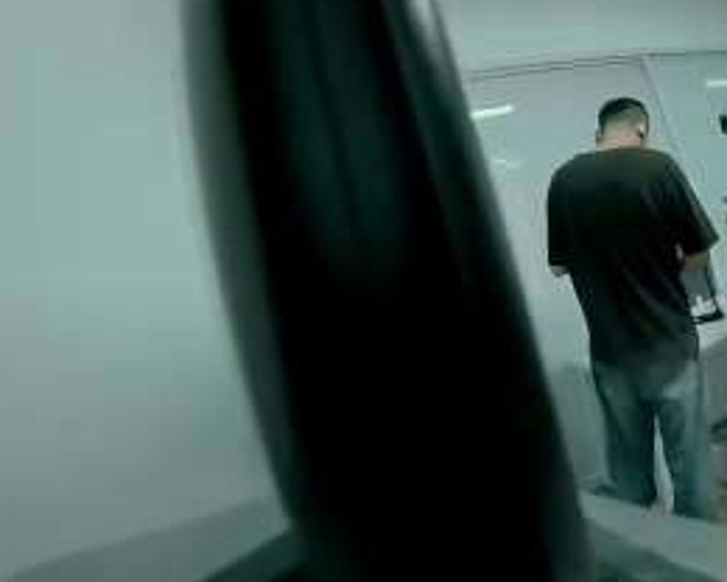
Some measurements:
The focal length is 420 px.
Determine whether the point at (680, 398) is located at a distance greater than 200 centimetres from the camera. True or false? False
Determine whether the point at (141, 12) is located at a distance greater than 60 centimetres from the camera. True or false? True
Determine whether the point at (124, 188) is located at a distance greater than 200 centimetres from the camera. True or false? False
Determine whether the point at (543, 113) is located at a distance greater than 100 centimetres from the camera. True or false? True
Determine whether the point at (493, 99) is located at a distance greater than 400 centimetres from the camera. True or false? False
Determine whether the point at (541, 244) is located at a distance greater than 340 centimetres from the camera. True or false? False
